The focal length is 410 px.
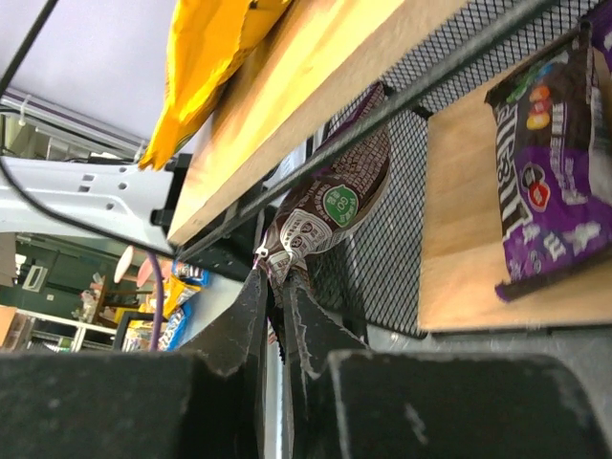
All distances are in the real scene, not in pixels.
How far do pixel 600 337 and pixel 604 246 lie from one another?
53mm

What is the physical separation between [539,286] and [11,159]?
0.379 m

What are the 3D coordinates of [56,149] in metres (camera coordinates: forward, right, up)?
(0.645, -0.405, 0.130)

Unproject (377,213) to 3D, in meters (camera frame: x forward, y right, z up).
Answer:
(0.344, 0.058, 0.013)

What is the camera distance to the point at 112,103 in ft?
2.037

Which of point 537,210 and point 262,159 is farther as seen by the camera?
point 537,210

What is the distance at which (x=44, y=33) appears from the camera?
0.534 metres

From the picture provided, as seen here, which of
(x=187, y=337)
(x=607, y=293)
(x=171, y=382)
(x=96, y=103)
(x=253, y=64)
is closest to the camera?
(x=171, y=382)

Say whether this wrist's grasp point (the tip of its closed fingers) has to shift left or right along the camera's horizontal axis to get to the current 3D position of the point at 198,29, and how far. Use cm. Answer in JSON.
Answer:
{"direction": "left", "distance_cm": 1.8}

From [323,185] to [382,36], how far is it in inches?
3.45

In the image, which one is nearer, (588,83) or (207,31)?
(207,31)

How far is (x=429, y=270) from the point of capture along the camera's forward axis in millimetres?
253

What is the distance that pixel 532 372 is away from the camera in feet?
0.112

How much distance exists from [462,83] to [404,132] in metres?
0.068

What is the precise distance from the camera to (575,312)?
0.176m

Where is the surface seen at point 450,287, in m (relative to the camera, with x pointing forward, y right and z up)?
(0.235, 0.080, -0.032)

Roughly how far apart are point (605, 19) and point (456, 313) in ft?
0.484

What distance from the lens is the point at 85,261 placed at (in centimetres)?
358.1

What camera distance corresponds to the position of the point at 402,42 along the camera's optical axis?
65 millimetres

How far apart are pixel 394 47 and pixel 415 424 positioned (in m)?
0.056

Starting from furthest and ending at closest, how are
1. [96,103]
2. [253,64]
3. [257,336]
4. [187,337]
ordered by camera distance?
[187,337], [96,103], [253,64], [257,336]

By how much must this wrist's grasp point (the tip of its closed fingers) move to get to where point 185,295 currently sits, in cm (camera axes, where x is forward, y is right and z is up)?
(58.9, -20.8, -10.2)

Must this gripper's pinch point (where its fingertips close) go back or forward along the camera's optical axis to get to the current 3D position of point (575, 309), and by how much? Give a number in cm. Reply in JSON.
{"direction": "forward", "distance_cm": 2.7}

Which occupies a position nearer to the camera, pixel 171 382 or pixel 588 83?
pixel 171 382

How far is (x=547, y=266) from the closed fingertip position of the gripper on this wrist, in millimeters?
110

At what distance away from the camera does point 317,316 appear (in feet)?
0.320

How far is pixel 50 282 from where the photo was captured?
11.324ft
